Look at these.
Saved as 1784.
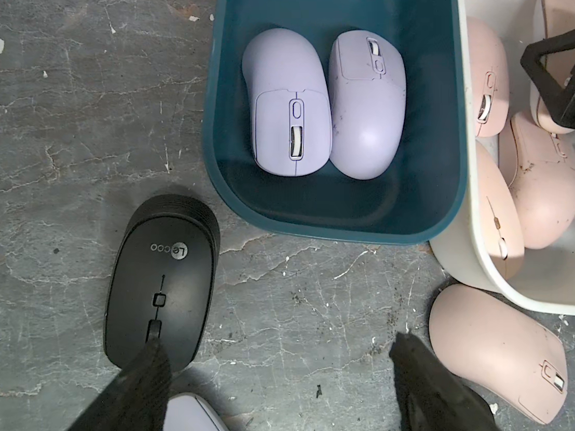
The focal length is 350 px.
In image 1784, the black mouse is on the left.
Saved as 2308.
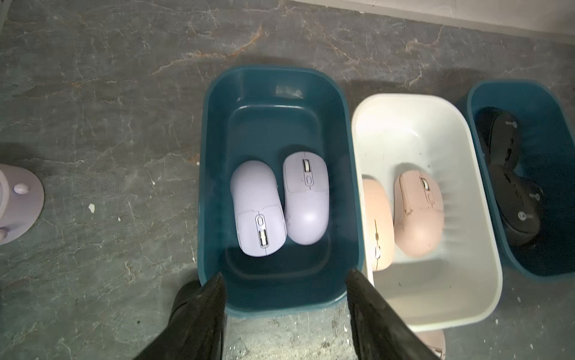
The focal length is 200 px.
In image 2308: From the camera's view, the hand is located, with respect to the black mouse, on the left.
